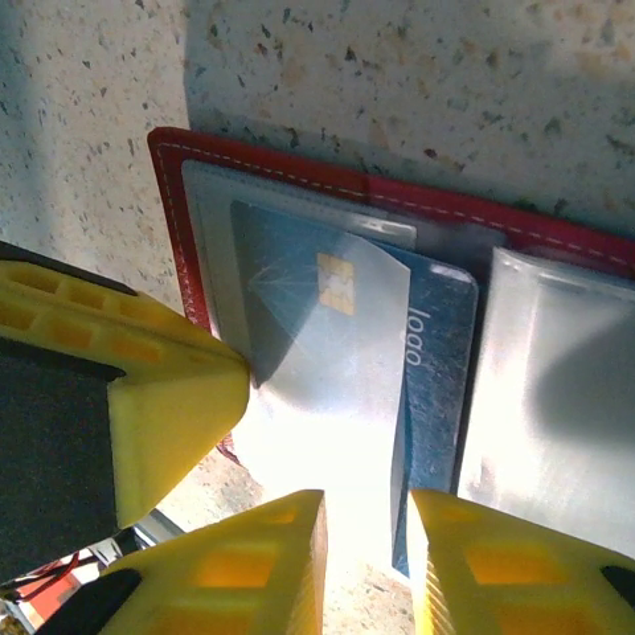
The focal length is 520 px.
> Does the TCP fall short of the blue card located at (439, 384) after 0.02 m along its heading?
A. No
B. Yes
A
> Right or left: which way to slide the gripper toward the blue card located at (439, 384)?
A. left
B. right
B
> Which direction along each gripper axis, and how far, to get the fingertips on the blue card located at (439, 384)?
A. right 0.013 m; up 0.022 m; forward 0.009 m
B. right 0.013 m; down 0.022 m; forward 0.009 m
A
